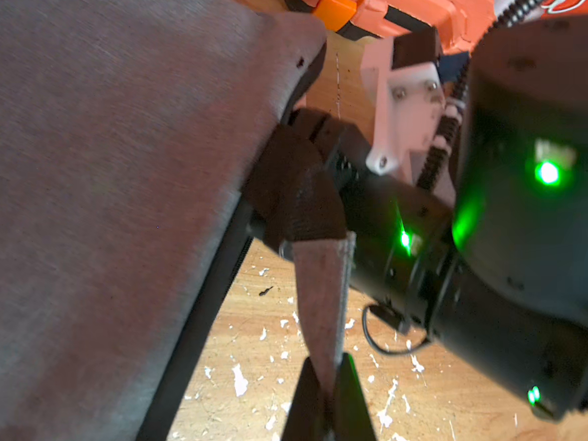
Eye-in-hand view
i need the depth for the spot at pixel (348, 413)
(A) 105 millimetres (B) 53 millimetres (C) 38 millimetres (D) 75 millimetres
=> D
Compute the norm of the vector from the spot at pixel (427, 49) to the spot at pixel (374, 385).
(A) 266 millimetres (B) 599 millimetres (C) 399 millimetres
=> A
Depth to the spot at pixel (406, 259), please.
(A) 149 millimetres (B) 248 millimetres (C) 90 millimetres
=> A
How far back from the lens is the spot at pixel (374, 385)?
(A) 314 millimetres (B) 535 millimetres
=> A
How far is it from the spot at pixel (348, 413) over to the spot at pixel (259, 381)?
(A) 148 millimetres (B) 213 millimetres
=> B
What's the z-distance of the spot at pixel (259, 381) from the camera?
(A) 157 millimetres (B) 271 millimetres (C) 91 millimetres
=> B
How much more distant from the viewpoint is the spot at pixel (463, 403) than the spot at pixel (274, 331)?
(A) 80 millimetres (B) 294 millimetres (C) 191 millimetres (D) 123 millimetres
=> A
